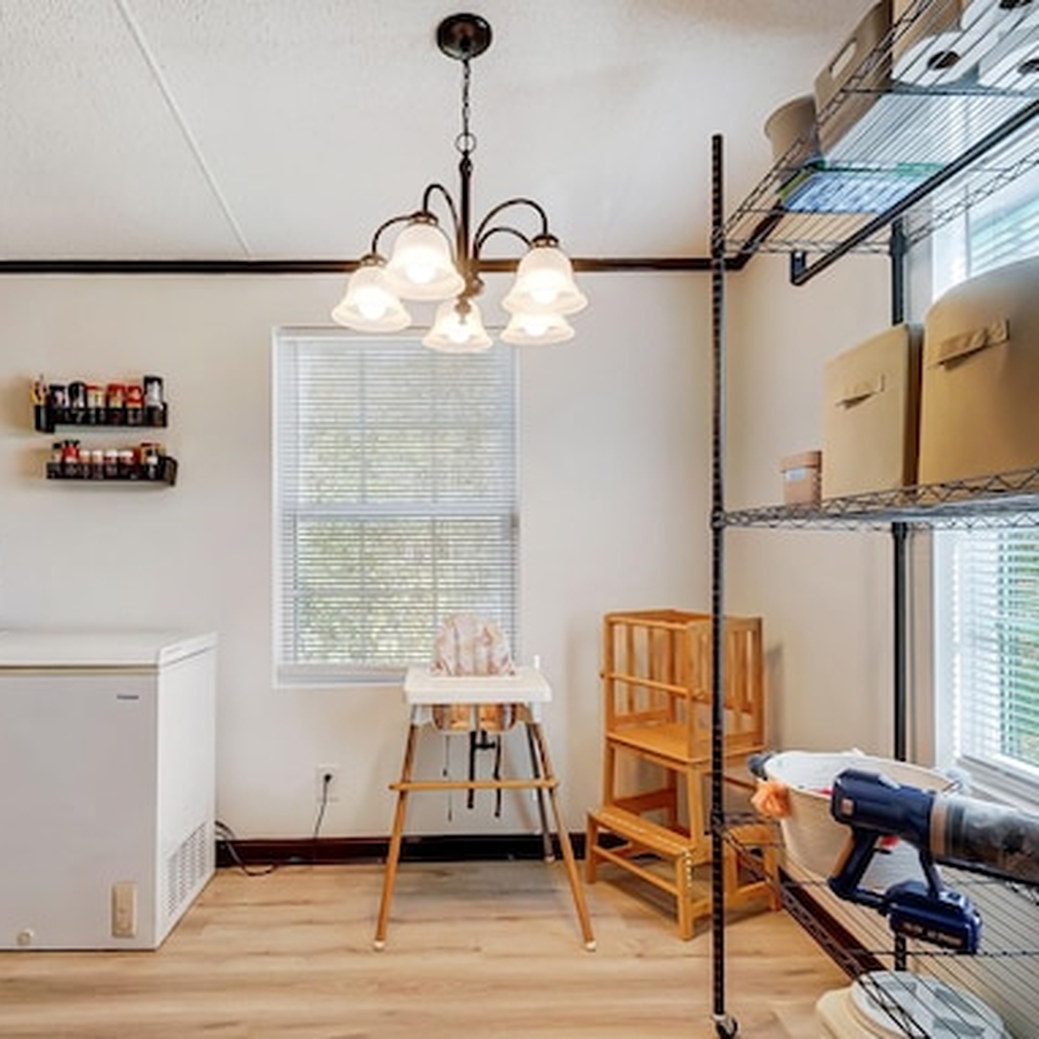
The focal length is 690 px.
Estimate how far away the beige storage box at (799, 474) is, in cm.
152.9
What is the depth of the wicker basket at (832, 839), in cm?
131.4
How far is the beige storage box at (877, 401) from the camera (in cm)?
126.9
